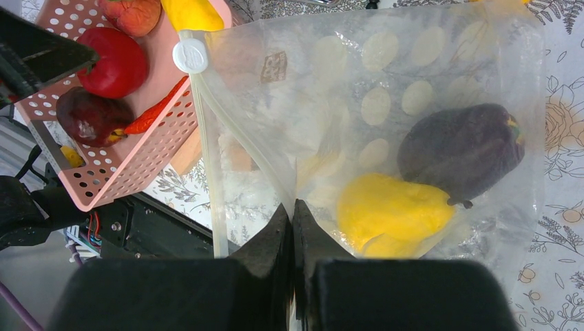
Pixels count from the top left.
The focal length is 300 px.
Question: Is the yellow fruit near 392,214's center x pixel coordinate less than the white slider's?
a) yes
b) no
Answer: b) no

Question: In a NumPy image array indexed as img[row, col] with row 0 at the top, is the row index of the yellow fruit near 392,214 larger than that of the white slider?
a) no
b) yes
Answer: b) yes

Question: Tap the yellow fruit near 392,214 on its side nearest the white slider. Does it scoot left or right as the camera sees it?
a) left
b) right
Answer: b) right

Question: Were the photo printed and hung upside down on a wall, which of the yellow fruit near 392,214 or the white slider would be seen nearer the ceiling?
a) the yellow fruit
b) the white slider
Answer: a) the yellow fruit

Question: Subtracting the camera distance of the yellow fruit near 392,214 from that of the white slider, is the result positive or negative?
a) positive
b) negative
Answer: b) negative

